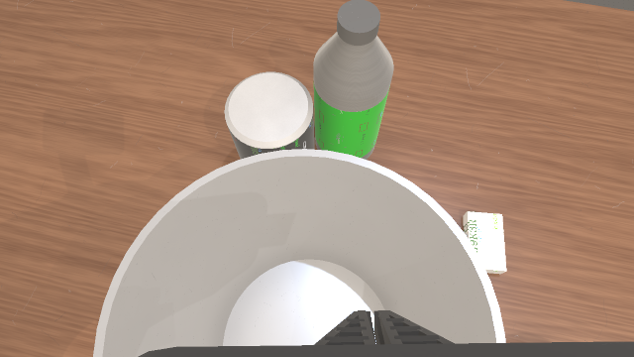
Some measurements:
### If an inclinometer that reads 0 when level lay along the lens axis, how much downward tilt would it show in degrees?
67

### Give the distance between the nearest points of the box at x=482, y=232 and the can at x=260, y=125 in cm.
16

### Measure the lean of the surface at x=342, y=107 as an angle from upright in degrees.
0

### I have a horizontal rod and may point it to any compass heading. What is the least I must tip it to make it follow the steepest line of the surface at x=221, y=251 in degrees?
80

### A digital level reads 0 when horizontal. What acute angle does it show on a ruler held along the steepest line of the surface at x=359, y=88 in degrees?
62

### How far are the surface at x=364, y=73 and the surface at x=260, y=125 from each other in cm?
9

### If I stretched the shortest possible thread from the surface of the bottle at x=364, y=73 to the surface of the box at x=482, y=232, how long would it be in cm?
11

